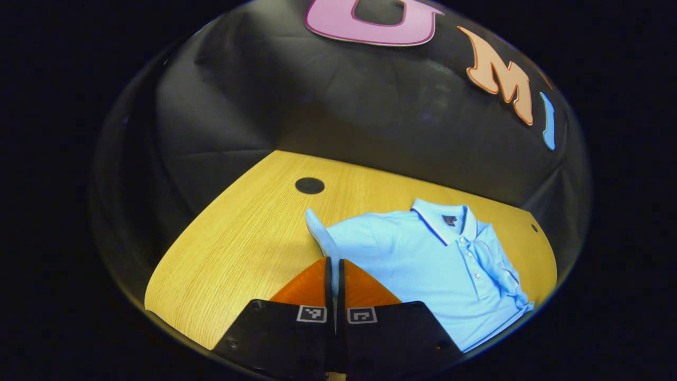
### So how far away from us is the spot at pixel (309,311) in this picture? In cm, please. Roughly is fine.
The depth is 6 cm.

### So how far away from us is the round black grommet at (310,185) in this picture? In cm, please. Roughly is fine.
The depth is 29 cm.

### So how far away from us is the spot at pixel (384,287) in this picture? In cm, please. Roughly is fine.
The depth is 9 cm.

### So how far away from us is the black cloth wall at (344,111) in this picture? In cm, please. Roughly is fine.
The depth is 31 cm.

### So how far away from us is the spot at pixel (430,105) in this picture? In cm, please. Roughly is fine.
The depth is 27 cm.

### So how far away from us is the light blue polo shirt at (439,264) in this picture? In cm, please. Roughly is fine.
The depth is 19 cm.

